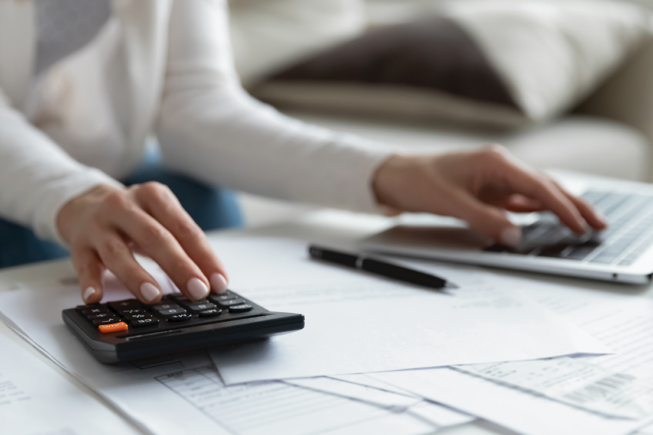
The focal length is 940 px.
**In this image, is the black pen at pixel column 379, row 268 narrower than 2.5cm?**
Yep.

**Next: overall length of the black calculator at pixel column 173, row 326. (Unit: centimetres) Leave out the unit.**
13.2

**Need depth of the brown pillow at pixel column 400, row 77 from the camera. (Unit: centimetres) Leave out the unit.**
160.2

**Along the viewing direction, how far away is the black pen at pixel column 379, row 268? (Unit: centimetres) Leave out the unit.**
69.1

**Tell me how far into the scene the black calculator at pixel column 173, row 326 sits, measured from the camera. (Unit: centimetres) Leave out the unit.**
53.5

